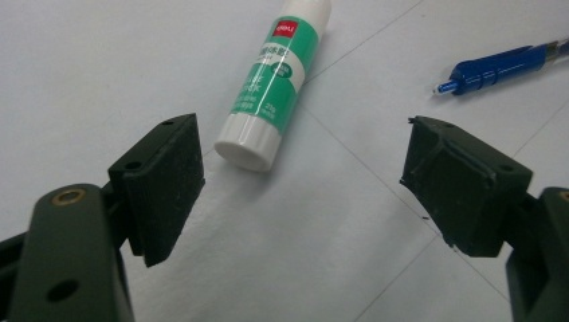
the surface at (423, 152) camera distance (cm) = 9.3
the surface at (48, 82) camera depth (cm) = 15.8
Euclidean distance the surface at (216, 158) to the surface at (423, 152) (cm) = 8.7
nearest to cam (the surface at (299, 271)|the surface at (404, 129)) = surface at (299, 271)
the surface at (255, 83) z-depth (cm) = 12.2
the surface at (538, 42) distance from lens (cm) = 15.5
camera range to the surface at (216, 158) (cm) = 13.5
